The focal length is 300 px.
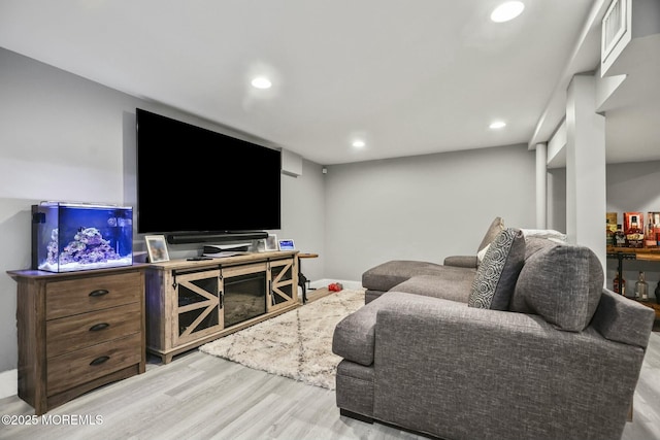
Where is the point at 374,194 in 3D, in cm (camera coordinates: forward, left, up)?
(506, -76, 44)

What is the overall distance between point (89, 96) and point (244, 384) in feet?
8.04

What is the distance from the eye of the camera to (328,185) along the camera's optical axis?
549cm

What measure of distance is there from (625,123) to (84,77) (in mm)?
4207

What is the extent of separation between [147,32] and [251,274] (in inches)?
85.5

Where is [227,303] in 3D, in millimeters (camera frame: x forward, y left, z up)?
(2836, 980, -798)

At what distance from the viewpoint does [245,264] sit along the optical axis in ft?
9.98

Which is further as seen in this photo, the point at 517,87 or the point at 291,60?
the point at 517,87

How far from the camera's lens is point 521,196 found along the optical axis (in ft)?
13.4

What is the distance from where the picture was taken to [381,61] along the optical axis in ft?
6.73

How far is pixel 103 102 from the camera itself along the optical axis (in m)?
2.39

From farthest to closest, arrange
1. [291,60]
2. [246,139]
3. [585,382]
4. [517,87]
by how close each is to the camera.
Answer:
[246,139] > [517,87] > [291,60] > [585,382]

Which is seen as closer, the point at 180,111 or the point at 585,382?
the point at 585,382

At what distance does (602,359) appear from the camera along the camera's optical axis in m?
1.08

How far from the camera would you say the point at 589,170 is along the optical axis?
192cm

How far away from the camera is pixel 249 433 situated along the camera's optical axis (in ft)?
4.86

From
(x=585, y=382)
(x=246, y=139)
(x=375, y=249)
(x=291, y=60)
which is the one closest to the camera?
(x=585, y=382)

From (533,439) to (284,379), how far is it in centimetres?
140

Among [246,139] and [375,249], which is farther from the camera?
[375,249]

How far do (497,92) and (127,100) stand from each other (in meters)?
3.17

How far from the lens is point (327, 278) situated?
5.43 metres

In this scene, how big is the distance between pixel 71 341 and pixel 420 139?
3.90m

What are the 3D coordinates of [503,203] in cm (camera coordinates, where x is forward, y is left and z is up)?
(417, -244, 23)
